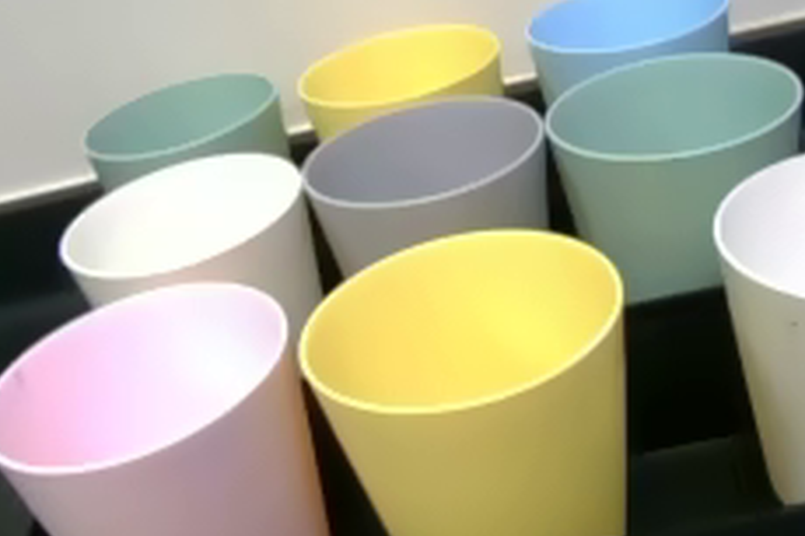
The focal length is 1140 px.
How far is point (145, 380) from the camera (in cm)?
30.5
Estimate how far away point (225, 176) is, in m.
0.38
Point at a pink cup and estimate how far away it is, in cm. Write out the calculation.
Position in the image: (162, 453)
Edges: (19, 491), (310, 429)
Apparent span = sqrt((310 - 19)**2 + (491 - 429)**2) = 298 px
True span ~ 6.8 cm
Distance = focal length * true span / apparent span = 1140 * 6.8 / 298 = 26.0 cm
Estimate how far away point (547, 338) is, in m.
0.30
